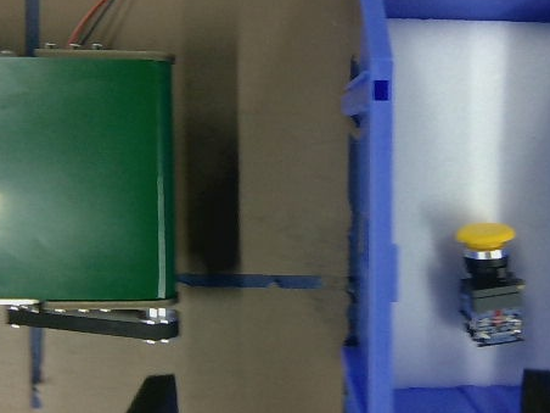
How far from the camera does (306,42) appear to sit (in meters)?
0.41

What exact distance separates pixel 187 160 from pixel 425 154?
0.570ft

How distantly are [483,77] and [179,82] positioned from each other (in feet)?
0.72

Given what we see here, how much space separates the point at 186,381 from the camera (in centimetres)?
44.7

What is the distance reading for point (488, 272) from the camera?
0.37 metres

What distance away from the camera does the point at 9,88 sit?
13.91 inches

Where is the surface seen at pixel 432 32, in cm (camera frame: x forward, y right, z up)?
(38.3, 10.9, 12.1)

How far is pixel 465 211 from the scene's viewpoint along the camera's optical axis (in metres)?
0.40

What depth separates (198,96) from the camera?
0.42 metres

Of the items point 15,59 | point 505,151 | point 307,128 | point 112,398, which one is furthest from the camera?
point 112,398

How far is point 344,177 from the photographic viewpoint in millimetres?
427

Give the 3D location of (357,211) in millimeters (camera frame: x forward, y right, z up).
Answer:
(429, 63, -4)

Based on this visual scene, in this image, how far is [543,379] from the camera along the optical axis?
13.5 cm

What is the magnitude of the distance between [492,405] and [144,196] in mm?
275

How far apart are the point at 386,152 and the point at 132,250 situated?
0.17 meters

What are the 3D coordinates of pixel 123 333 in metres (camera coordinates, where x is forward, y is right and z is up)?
(0.374, -0.097, -0.081)

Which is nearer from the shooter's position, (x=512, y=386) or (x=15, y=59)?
(x=15, y=59)

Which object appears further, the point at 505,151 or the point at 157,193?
the point at 505,151

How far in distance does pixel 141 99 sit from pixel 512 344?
309 millimetres

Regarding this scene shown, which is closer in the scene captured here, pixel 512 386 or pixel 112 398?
pixel 512 386

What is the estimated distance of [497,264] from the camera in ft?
1.21

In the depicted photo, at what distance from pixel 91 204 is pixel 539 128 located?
0.31 metres

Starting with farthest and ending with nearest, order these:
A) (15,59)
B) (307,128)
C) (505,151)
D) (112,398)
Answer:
(112,398)
(307,128)
(505,151)
(15,59)
